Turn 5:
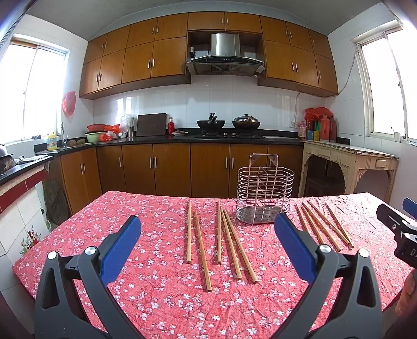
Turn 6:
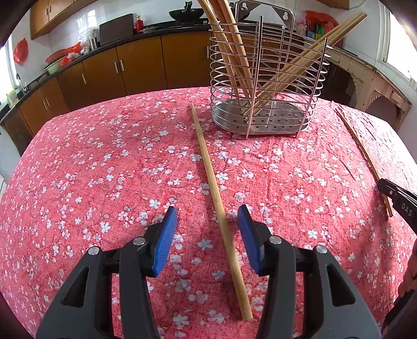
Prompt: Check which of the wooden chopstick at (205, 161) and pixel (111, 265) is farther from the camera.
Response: The wooden chopstick at (205, 161)

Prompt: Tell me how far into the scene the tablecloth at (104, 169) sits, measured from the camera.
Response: 0.16 m

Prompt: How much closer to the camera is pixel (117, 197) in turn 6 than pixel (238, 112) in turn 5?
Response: 1.83 m

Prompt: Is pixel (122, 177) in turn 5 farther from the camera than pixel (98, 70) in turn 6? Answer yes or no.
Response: Yes

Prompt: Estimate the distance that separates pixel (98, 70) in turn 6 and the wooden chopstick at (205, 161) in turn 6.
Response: 1.49 m

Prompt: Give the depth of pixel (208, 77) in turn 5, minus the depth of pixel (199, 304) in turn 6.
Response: 1.79 m

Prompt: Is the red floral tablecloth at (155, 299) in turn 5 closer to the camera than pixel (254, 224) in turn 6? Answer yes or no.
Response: No

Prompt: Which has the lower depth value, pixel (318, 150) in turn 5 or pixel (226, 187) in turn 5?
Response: Pixel (318, 150) in turn 5

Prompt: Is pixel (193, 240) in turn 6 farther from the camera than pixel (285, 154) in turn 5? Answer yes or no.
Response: No

